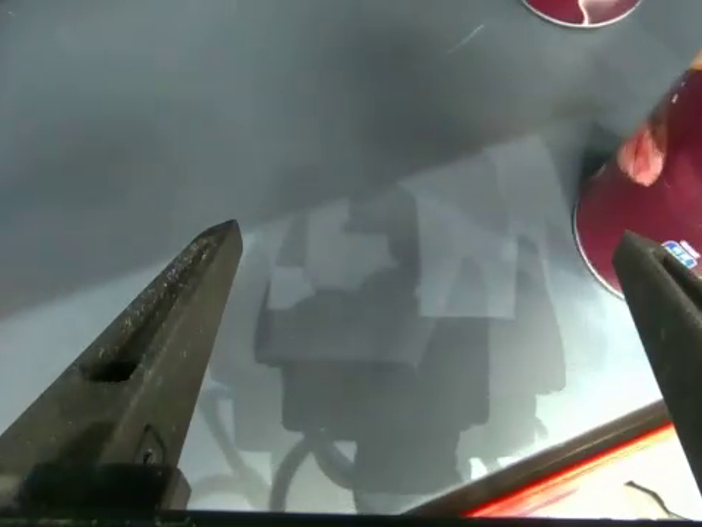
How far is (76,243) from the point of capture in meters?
0.203

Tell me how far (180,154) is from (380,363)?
0.415 ft

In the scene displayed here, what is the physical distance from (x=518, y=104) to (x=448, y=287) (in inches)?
3.78

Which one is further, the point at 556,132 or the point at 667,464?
the point at 556,132

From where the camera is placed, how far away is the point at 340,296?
0.189 meters

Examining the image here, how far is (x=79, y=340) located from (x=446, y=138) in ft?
0.560

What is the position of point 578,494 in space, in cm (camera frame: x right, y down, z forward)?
(8.1, 8.2, 16.2)

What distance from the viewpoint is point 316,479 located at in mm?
169

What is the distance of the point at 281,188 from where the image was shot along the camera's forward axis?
20.6 centimetres

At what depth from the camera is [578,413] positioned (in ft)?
0.563

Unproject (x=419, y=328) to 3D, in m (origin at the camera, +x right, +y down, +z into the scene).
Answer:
(0.026, 0.025, 0.183)

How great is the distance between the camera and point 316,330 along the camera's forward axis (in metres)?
0.185

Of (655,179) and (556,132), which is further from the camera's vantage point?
(556,132)

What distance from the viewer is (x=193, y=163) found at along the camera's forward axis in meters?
0.214

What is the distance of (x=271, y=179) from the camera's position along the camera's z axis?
20.7 cm

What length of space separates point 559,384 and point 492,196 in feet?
0.263

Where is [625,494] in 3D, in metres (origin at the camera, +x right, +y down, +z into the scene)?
(0.097, 0.082, 0.160)

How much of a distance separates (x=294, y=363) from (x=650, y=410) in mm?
136

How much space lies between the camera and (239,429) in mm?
176
